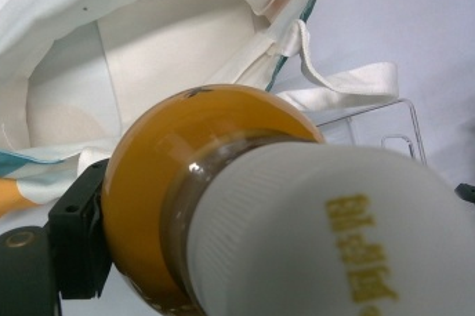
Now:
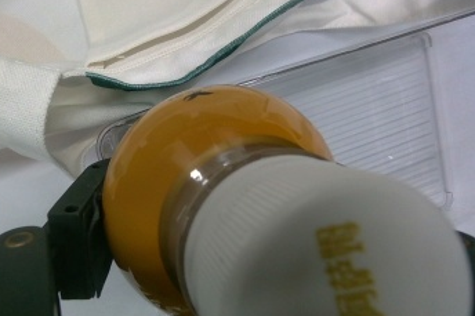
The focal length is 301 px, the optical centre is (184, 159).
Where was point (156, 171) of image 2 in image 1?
moved
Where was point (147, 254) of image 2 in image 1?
on the gripper
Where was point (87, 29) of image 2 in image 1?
[120, 114]
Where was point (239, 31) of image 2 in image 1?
hidden
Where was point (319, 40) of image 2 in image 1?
hidden
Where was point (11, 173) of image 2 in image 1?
hidden
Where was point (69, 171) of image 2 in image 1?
hidden
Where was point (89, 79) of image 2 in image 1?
hidden
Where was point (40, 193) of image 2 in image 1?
hidden
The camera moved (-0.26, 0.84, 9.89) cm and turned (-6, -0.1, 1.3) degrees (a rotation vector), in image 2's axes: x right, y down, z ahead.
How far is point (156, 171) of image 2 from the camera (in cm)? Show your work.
Match in image 1: it moved, so can't triangulate
Depth by eye ≈ 8.1 cm
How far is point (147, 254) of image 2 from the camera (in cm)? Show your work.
Match in image 1: it moves with the camera, so can't triangulate
Depth by eye ≈ 8.3 cm
